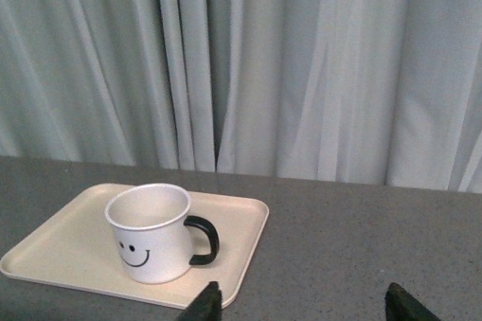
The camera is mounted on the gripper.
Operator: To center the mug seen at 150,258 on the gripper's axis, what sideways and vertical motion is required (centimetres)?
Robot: left by 14.2, down by 18.2
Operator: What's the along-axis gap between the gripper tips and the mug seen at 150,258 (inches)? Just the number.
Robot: 9.9
